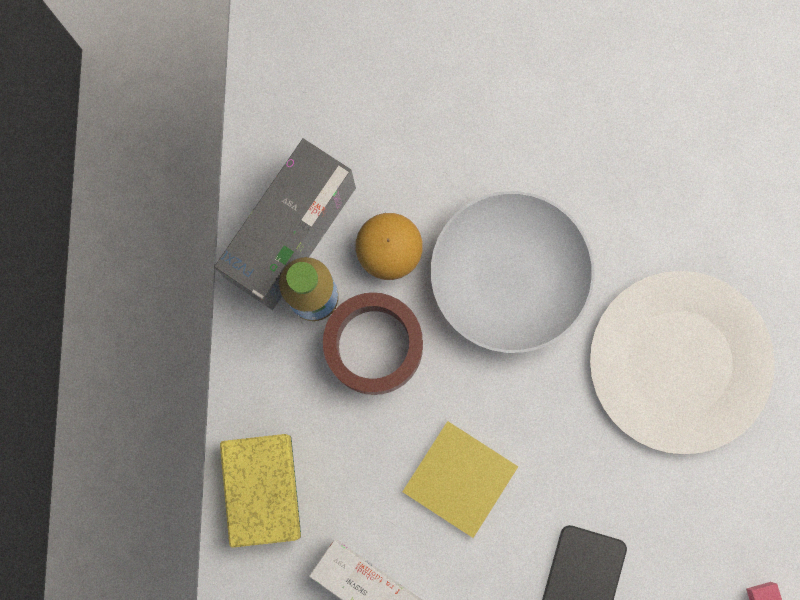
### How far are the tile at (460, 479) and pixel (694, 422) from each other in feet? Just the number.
0.8

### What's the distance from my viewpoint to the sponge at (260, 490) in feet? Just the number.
4.7

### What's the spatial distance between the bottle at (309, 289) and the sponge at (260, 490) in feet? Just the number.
0.8

